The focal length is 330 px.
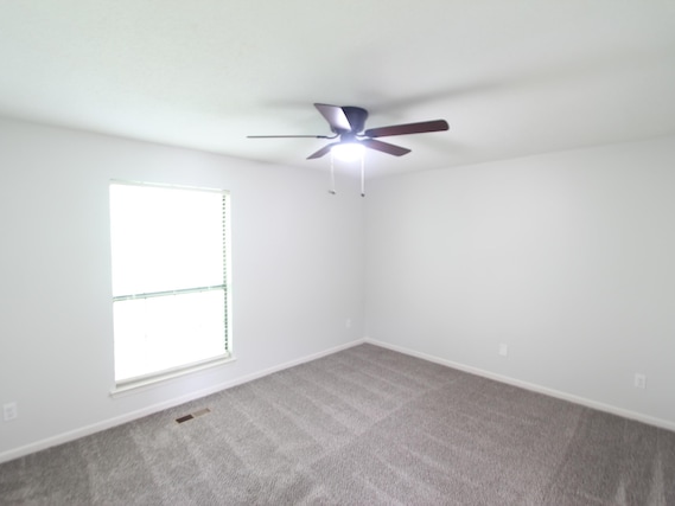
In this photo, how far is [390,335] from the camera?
4.80 metres

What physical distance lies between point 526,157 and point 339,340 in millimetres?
3234

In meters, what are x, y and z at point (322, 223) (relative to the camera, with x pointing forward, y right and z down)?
(4.44, -0.21, -0.40)

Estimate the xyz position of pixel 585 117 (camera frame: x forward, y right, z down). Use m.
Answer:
(2.35, 1.74, -0.95)

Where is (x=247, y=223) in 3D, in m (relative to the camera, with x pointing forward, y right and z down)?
(3.67, -1.00, -0.33)

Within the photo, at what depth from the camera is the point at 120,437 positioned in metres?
2.67

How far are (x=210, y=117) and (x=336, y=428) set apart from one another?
265 centimetres

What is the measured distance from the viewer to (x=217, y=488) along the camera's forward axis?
7.04 feet

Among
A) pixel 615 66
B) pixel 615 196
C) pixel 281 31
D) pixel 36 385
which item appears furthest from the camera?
pixel 615 196

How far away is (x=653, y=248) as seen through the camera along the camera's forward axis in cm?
285

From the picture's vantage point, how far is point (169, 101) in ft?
6.79

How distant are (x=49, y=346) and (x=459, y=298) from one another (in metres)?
4.01

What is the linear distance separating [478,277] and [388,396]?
1.70 metres

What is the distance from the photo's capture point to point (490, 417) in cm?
298

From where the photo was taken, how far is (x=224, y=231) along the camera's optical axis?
3576 millimetres

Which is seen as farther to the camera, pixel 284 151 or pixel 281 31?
pixel 284 151

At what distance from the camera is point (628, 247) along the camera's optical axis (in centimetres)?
295

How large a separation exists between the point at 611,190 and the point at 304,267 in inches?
127

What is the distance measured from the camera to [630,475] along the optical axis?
7.46 feet

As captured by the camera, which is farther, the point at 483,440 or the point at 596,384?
the point at 596,384

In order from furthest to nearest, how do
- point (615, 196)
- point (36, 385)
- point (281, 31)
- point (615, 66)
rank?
point (615, 196), point (36, 385), point (615, 66), point (281, 31)

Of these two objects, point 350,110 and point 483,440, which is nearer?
point 350,110

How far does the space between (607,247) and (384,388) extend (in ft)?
8.26
